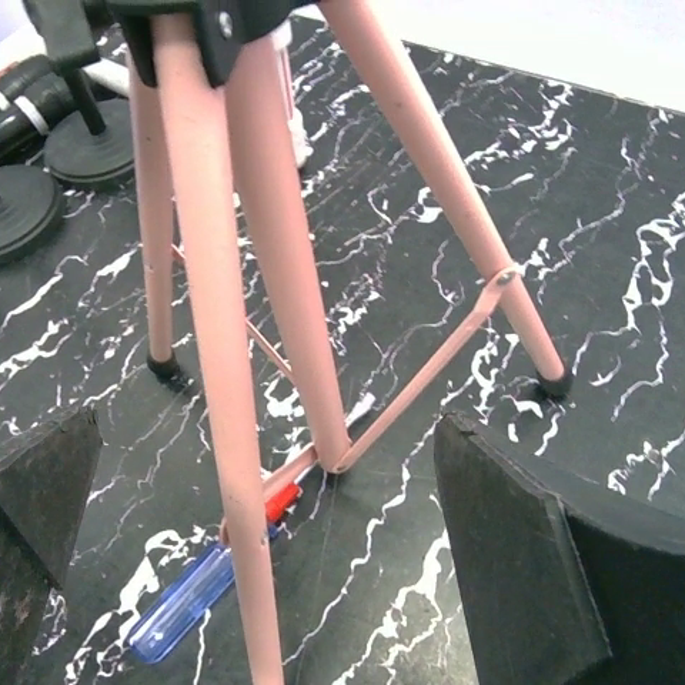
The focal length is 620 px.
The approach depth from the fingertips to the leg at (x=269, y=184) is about 7.6 centimetres.
